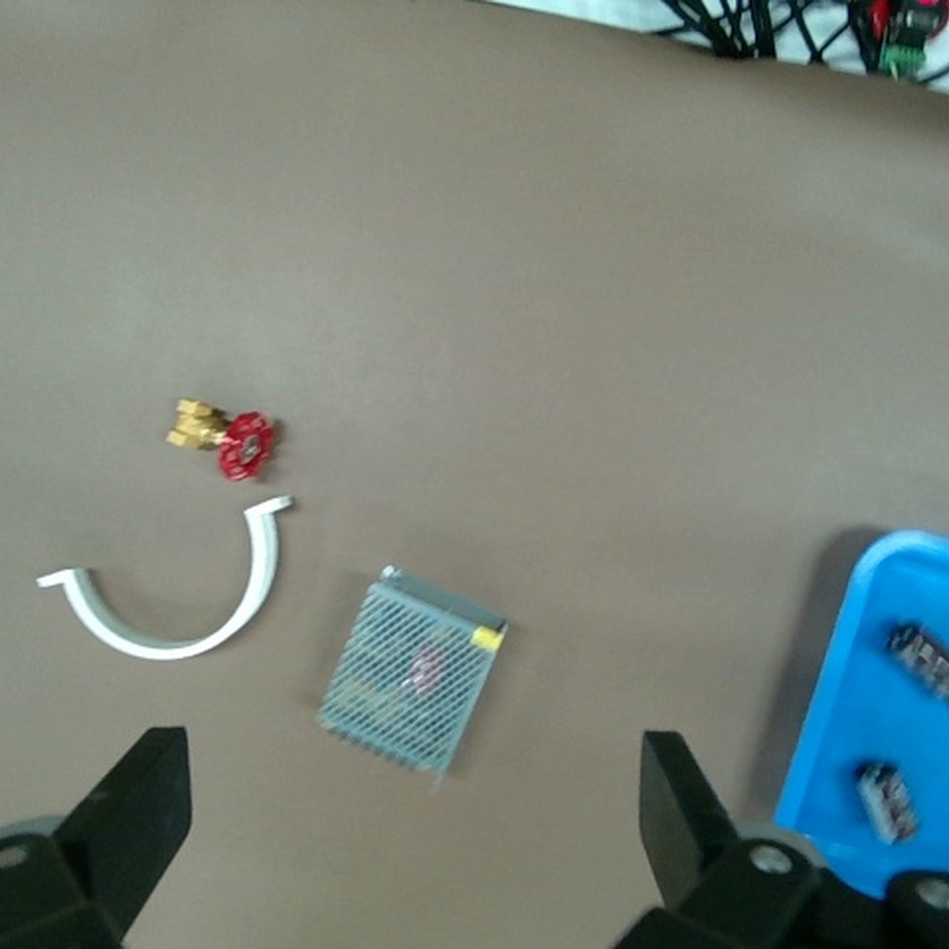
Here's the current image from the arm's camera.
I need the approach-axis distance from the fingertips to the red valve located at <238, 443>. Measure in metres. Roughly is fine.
0.38 metres
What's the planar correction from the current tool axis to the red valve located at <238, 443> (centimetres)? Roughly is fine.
left by 15 centimetres; up by 6 centimetres
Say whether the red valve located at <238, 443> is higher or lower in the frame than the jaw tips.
higher
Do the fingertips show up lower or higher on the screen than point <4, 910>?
higher
